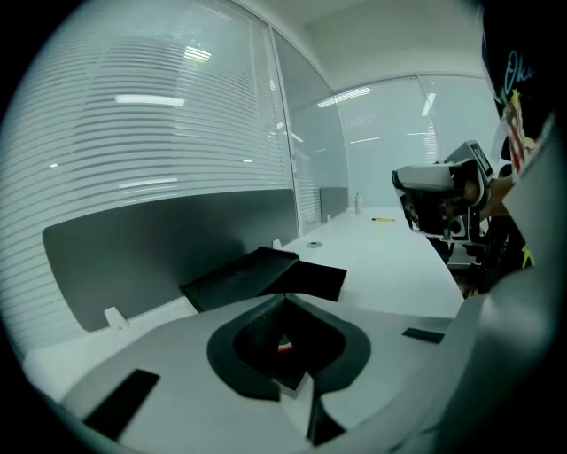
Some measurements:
Input: Locate a dark panel and estimate the distance from the camera (centimetres).
Output: (160, 248), 22.9 centimetres
